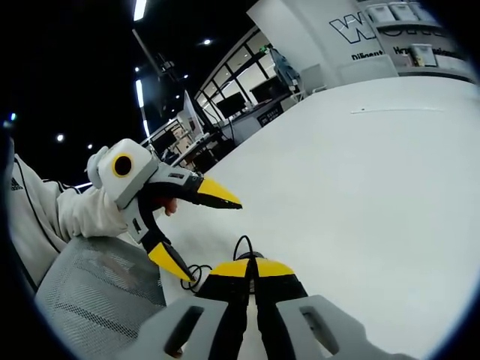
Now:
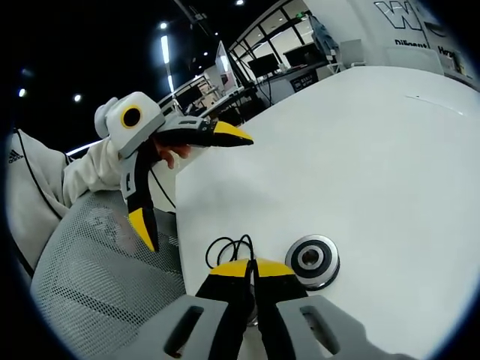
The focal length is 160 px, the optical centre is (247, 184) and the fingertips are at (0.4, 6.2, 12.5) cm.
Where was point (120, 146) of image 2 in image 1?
[115, 196]
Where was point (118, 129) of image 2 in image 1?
[110, 178]
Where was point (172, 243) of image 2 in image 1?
[158, 282]
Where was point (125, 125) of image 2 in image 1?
[117, 174]
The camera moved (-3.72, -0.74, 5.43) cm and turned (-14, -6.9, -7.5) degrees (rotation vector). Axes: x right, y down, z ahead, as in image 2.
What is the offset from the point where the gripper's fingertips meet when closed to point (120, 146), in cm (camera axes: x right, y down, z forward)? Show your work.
Match in image 1: (115, 196)
Lens distortion: too large to triangulate
Estimated depth: about 14.5 cm
Right of the camera: about -15.5 cm
Down from the camera: about -4.6 cm
Offset = (right, down, depth) - fingertips = (-15.5, -4.6, 14.5) - (0.4, 6.2, 12.5) = (-15.9, -10.8, 2.0) cm
Between the fingers? no
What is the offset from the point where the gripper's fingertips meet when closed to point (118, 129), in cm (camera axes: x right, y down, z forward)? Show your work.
Match in image 1: (110, 178)
Lens distortion: too large to triangulate
Estimated depth: about 13.2 cm
Right of the camera: about -15.1 cm
Down from the camera: about -6.4 cm
Offset = (right, down, depth) - fingertips = (-15.1, -6.4, 13.2) - (0.4, 6.2, 12.5) = (-15.5, -12.6, 0.7) cm
Between the fingers? no
